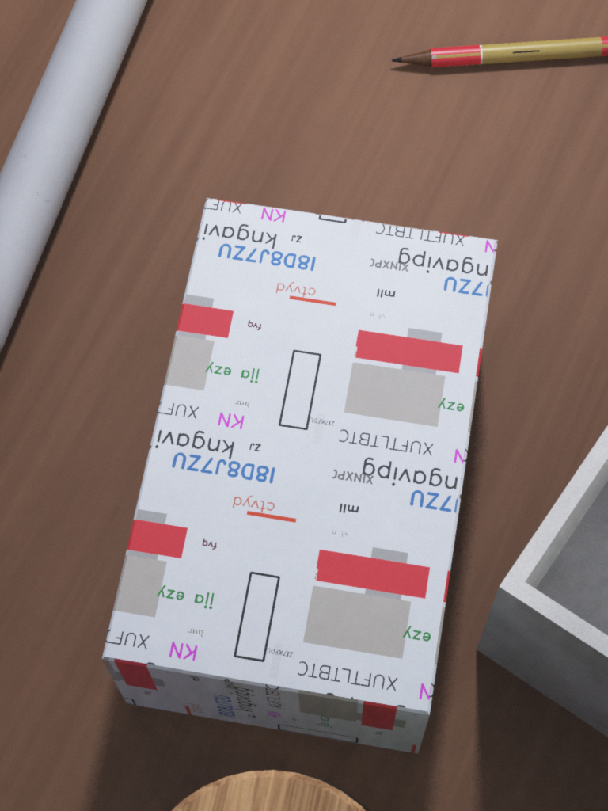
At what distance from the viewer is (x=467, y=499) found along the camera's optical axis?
1.769 ft

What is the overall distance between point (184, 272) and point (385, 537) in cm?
15.4

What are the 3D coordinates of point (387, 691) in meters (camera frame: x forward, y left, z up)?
(0.450, -0.024, -0.082)

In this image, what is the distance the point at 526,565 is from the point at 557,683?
0.061 m

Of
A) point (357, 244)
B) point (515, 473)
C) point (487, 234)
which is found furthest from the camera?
point (487, 234)

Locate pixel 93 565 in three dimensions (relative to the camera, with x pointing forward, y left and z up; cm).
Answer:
(53.2, 7.1, -5.4)

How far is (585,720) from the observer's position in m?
0.508

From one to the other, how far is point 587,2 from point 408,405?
22.2 centimetres

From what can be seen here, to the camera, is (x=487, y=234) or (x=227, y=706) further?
(x=487, y=234)

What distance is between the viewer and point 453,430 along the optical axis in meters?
0.481

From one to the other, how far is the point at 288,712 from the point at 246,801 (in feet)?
0.299

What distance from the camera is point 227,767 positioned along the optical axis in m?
0.505

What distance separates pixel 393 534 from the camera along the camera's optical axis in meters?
0.468

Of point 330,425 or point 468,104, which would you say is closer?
point 330,425

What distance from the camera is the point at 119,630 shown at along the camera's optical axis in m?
0.458

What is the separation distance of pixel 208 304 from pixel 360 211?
10.7cm

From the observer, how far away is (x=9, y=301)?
0.549 m

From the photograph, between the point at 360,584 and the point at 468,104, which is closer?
the point at 360,584

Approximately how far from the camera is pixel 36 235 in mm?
559

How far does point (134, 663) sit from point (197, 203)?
0.654 ft

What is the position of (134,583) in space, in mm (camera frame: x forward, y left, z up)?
(464, 50, -53)

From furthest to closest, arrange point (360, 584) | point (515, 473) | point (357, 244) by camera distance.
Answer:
point (515, 473) → point (357, 244) → point (360, 584)

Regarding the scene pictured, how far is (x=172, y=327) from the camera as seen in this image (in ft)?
1.857
